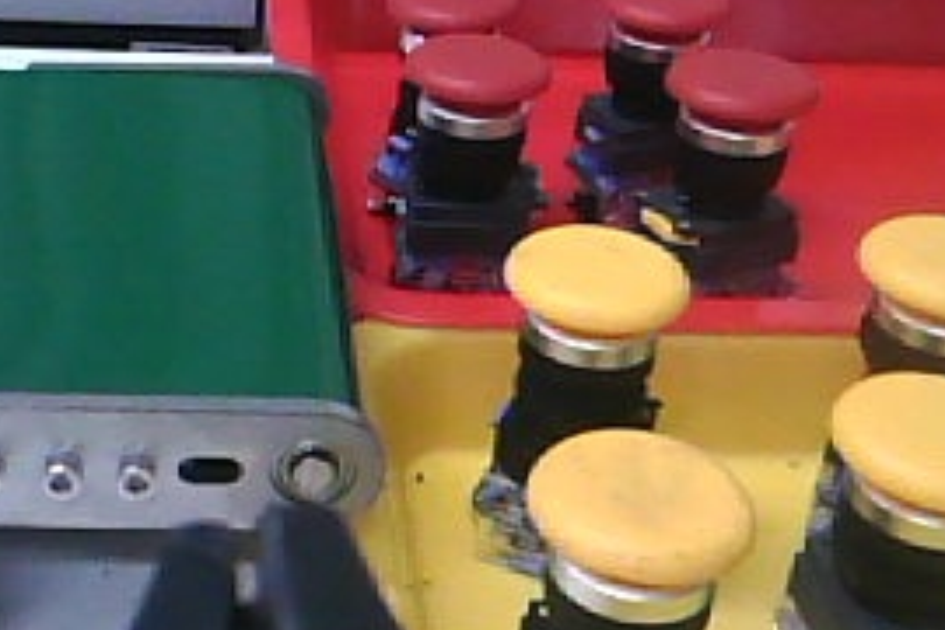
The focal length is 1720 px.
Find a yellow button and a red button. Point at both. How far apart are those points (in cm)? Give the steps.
Yellow button: at (642, 509), depth ~ 29.0 cm
Red button: at (470, 71), depth ~ 44.5 cm
Gap in the image plane ~ 8.4 cm
Depth gap = 44.5 - 29.0 = 15.5 cm
Total distance = sqrt(gap in the image plane**2 + depth gap**2) = sqrt(8.4**2 + 15.5**2) = 17.6 cm
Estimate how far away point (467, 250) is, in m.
0.460
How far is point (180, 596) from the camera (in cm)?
9.9
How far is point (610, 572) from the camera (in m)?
0.282
